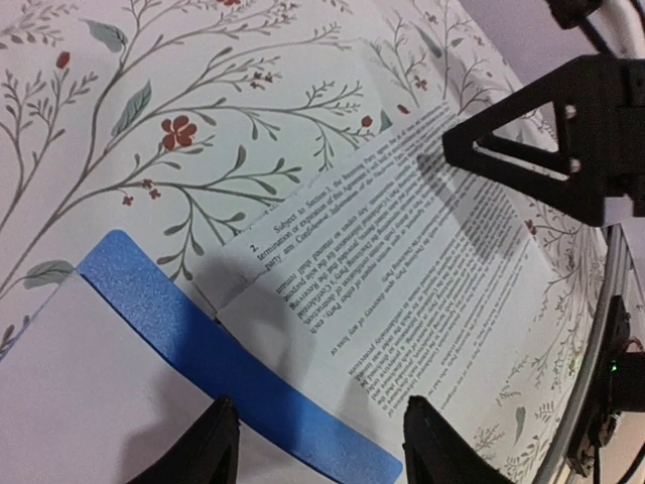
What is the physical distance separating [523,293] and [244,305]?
0.605 ft

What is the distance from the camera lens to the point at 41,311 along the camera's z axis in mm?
91

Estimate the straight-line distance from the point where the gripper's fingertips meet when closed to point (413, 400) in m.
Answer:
0.028

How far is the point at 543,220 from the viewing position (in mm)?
236

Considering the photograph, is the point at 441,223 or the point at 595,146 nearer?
the point at 595,146

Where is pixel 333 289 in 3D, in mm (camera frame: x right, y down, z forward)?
(6, 22, 142)

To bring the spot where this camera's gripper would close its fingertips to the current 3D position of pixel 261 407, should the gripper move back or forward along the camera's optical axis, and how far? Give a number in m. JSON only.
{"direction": "forward", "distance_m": 0.025}

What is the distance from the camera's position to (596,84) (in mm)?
87

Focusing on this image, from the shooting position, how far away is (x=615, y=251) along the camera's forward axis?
0.322 meters

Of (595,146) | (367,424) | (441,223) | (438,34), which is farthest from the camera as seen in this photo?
(438,34)

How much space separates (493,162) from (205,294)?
0.132 metres

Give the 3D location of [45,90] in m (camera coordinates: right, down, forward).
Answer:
(-0.115, -0.062, 0.103)

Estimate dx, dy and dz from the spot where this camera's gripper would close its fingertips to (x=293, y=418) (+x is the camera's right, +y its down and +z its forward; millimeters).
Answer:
(-10, 19, 29)

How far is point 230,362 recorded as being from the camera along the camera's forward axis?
0.384 ft

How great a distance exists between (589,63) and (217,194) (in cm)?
15.1

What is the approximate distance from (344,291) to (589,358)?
0.278 meters

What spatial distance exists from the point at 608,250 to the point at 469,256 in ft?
0.952

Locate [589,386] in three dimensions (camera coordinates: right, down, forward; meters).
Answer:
(0.254, 0.141, 0.234)

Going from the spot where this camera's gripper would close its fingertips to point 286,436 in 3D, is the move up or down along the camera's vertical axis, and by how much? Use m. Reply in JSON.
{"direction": "down", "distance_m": 0.025}

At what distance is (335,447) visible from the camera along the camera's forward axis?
0.125 m

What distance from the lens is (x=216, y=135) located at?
0.440 ft

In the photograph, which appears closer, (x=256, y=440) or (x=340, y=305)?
(x=256, y=440)

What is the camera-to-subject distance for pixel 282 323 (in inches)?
5.12

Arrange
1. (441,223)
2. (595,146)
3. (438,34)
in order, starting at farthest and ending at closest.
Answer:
1. (438,34)
2. (441,223)
3. (595,146)

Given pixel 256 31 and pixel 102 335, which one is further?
pixel 256 31

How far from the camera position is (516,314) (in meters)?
0.195

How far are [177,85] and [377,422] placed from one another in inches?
6.83
